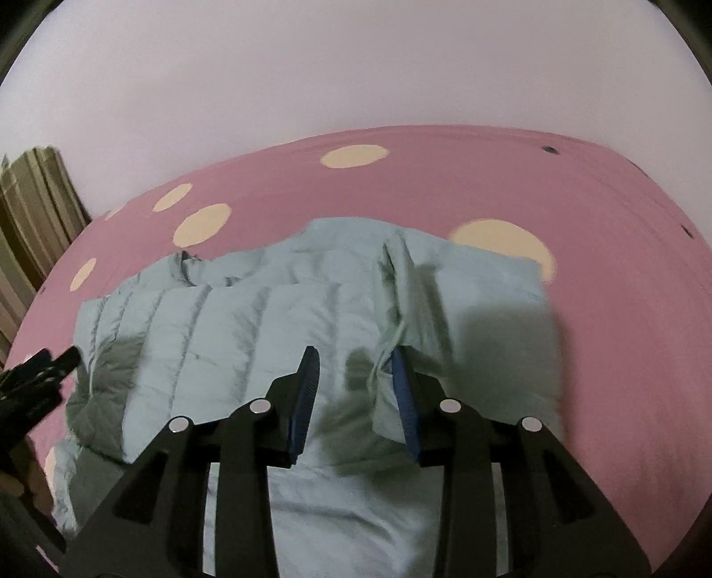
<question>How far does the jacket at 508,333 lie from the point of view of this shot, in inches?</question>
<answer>6.1 inches</answer>
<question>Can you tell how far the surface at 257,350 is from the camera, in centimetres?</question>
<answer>18.1 centimetres</answer>
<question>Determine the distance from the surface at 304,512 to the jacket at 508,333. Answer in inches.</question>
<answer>6.4 inches</answer>
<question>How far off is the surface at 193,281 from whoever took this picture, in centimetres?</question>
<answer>25.3 centimetres</answer>
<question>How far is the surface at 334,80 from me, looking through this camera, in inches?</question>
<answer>18.1 inches</answer>
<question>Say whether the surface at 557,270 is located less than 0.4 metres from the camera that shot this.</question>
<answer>yes</answer>
